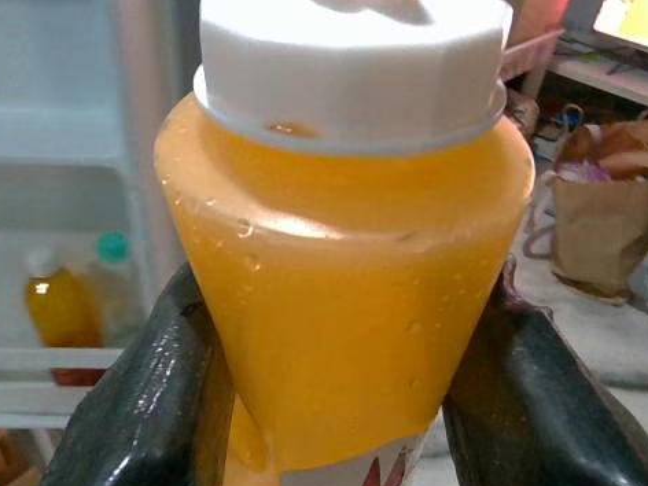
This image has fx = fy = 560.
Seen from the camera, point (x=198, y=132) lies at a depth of 7 centimeters.
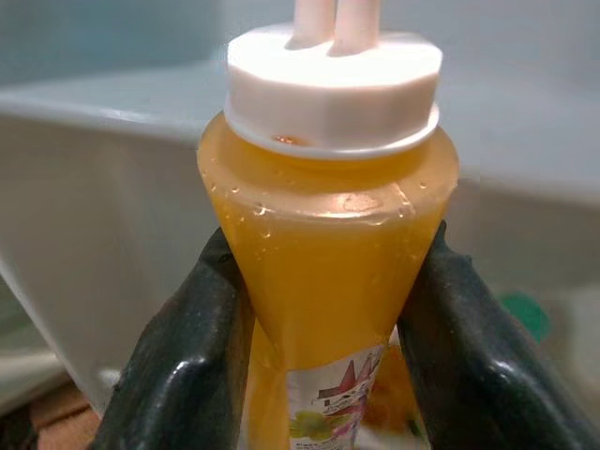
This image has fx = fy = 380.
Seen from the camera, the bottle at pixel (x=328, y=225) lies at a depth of 5 centimeters.
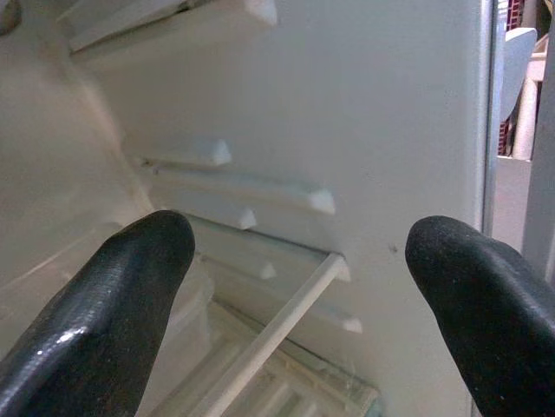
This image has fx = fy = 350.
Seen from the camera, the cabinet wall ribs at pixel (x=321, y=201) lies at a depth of 21 centimeters.
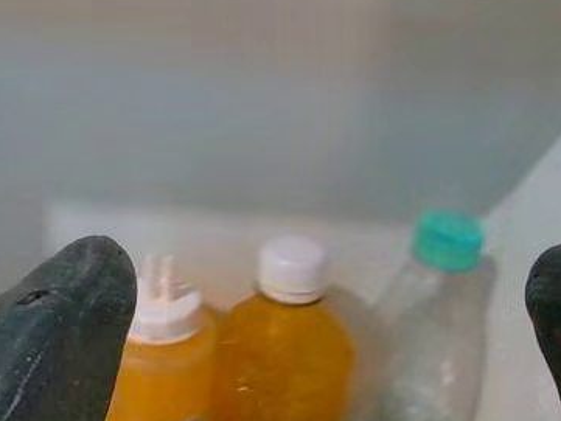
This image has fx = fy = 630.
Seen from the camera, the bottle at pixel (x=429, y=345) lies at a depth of 29 centimeters.
